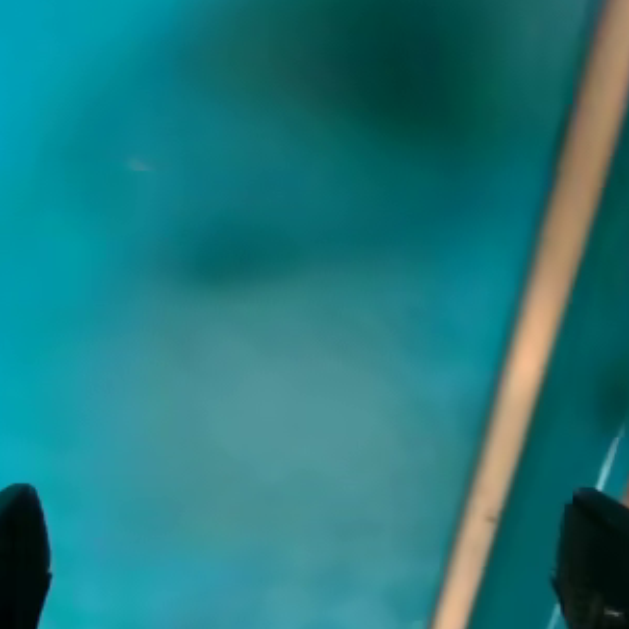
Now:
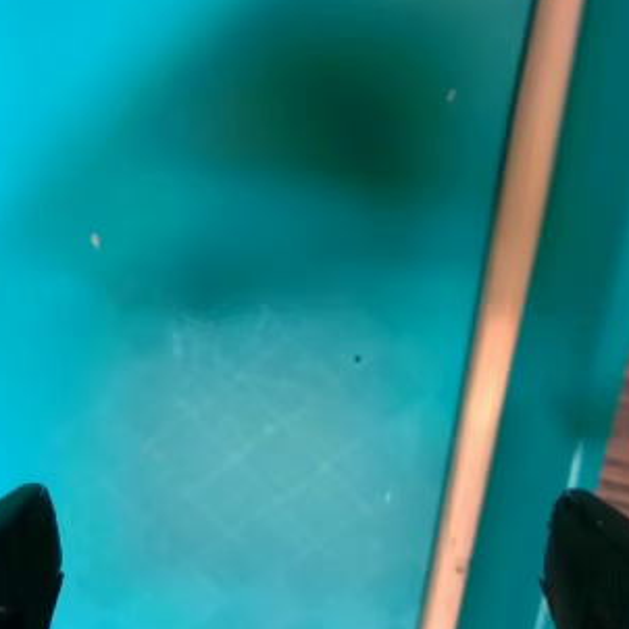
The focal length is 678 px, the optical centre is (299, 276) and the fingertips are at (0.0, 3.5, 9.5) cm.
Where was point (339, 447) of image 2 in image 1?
[365, 418]
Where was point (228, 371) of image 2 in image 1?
[251, 337]
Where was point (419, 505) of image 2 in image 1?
[450, 462]
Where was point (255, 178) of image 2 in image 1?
[295, 129]
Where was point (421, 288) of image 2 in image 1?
[465, 253]
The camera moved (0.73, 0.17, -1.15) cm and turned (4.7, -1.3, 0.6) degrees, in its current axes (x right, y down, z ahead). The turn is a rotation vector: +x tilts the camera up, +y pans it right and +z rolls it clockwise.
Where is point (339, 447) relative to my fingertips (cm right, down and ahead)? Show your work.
Same point in image 1: (365, 418)
Lens distortion: small
Corrected for the turn = (365, 418) rotated by (-4.7, 1.3, -0.6) degrees = (384, 477)
Shift in x = 384 - 339 = 45 px
Pixels from centre = 384 - 299 = 85 px
Depth = (focal length * move right - pixels from centre * move ahead) / shift = (678 * 0.73 - 85 * (-1.15)) / 45 = (494.94 - (-97.75)) / 45 = 592.69 / 45 = 13.2 cm
Right of the camera = (x - centre x) * depth / focal length = (339 - 299) * 13.2 / 678 = 0.8 cm
Down from the camera = (y - centre y) * depth / focal length = (447 - 276) * 13.2 / 678 = 3.3 cm
Offset = (right, down, depth) - fingertips = (0.8, 3.3, 13.2) - (0.0, 3.5, 9.5) = (0.8, -0.2, 3.7) cm
Between the fingers? no
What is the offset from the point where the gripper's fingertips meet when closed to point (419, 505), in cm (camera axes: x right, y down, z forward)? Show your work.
Same point in image 1: (450, 462)
Lens distortion: small
Corrected for the turn = (450, 462) rotated by (-4.7, 1.3, -0.6) degrees = (473, 523)
Shift in x = 473 - 419 = 54 px
Pixels from centre = 473 - 299 = 174 px
Depth = (focal length * move right - pixels from centre * move ahead) / shift = (678 * 0.73 - 174 * (-1.15)) / 54 = (494.94 - (-200.1)) / 54 = 695.04 / 54 = 12.9 cm
Right of the camera = (x - centre x) * depth / focal length = (419 - 299) * 12.9 / 678 = 2.3 cm
Down from the camera = (y - centre y) * depth / focal length = (505 - 276) * 12.9 / 678 = 4.4 cm
Offset = (right, down, depth) - fingertips = (2.3, 4.4, 12.9) - (0.0, 3.5, 9.5) = (2.3, 0.9, 3.4) cm
Between the fingers? no
